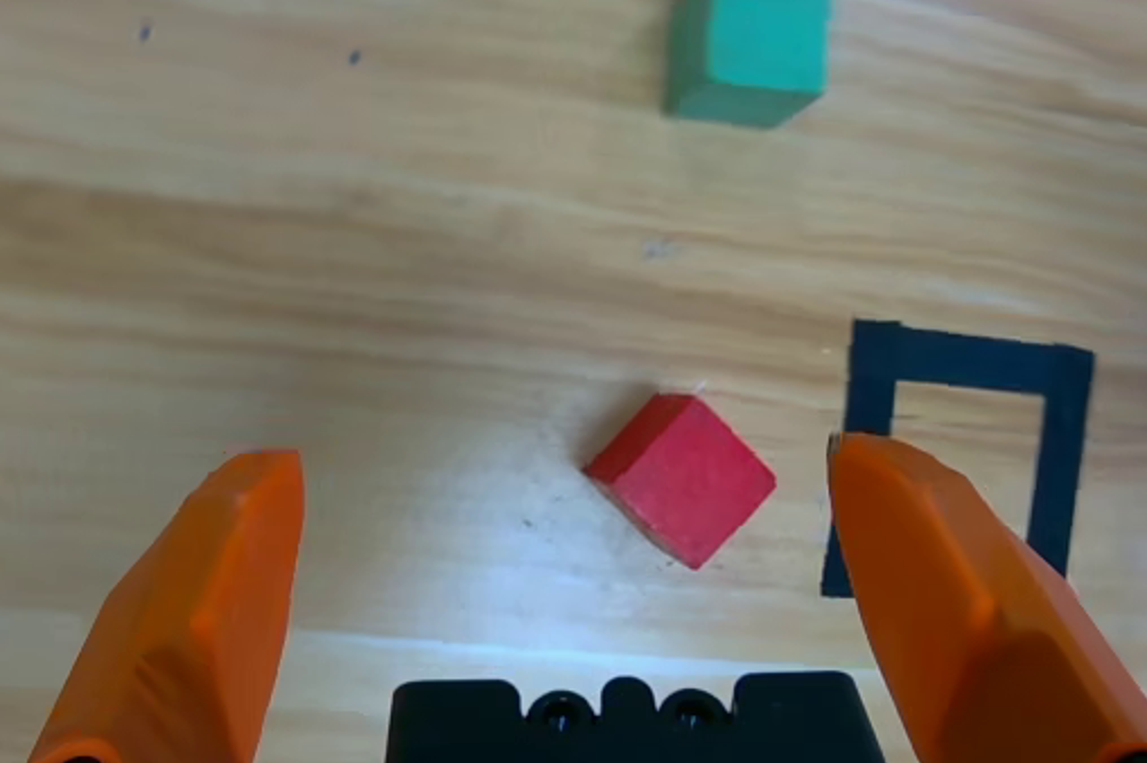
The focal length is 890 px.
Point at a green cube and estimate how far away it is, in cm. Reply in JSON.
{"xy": [753, 34], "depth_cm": 27.3}
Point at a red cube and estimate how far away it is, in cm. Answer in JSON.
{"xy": [678, 477], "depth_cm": 27.6}
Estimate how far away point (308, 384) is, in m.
0.298
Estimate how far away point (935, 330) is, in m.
0.331
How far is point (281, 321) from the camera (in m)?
0.296
